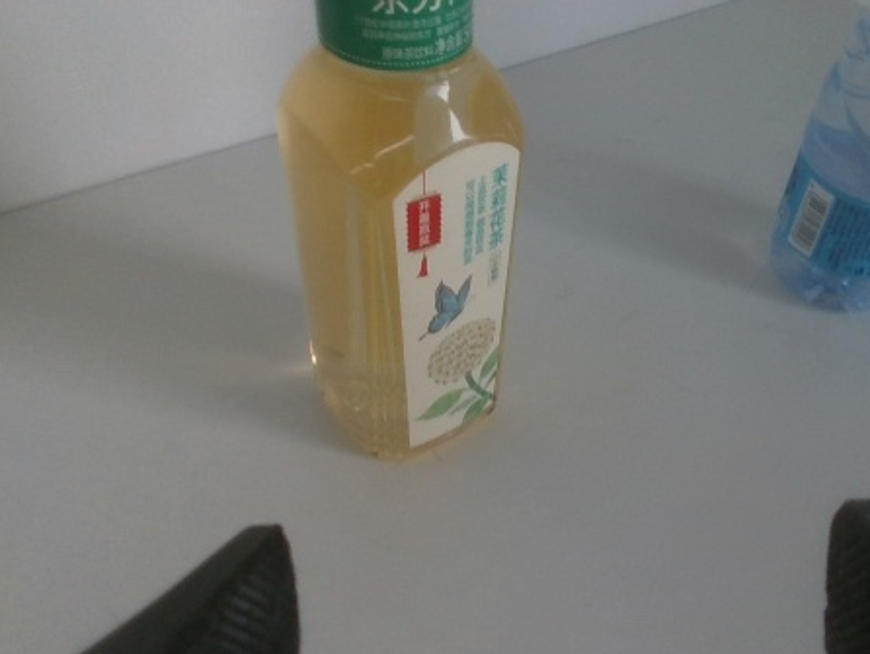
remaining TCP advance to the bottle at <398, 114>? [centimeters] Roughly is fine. 13 centimeters.
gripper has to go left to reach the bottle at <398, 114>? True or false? True.
